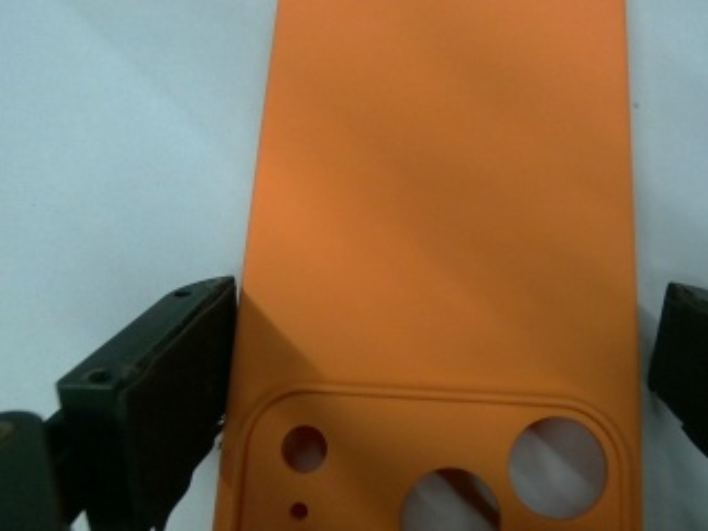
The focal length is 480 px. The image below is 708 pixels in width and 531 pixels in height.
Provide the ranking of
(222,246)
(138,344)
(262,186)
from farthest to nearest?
(222,246) → (262,186) → (138,344)

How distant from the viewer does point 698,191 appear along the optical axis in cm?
9.9

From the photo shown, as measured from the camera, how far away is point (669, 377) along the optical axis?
0.08 meters

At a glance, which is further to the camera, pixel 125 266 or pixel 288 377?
pixel 125 266

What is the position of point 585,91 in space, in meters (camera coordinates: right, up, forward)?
(0.043, 0.032, 0.085)

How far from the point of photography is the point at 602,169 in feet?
0.27

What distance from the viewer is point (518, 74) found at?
0.283 feet

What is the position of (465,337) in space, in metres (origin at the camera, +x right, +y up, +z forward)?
(0.019, -0.012, 0.078)

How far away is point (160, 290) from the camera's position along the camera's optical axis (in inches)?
4.15

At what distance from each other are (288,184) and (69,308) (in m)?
0.06

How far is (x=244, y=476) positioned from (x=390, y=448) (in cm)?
2.3

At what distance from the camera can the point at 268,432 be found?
0.08 m

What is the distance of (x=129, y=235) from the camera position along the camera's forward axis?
0.356ft

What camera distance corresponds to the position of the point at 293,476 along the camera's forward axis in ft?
0.25

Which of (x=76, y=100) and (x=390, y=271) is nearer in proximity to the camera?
(x=390, y=271)

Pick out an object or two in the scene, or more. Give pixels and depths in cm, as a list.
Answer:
- orange case (439,222): 8.2 cm

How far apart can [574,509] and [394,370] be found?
49 mm
